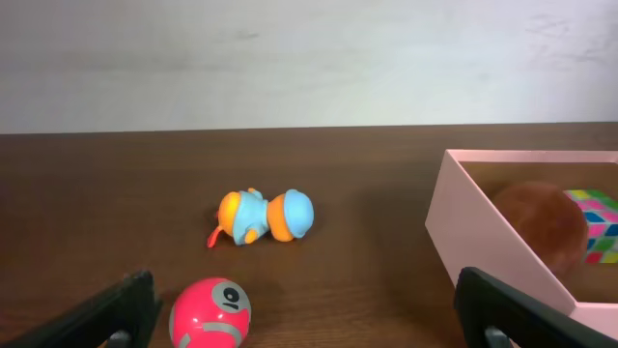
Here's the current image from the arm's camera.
Q1. Has the surface at column 418, row 155 got more than 800mm of space between it and the camera?
A1. no

Q2. Range to the surface at column 393, row 164?
A2. 505mm

Q3. Measure the surface at column 436, row 14 to the surface at column 511, row 331, straight line.
A3. 603mm

Q4. what depth is the surface at column 436, row 14 at
A4. 550mm

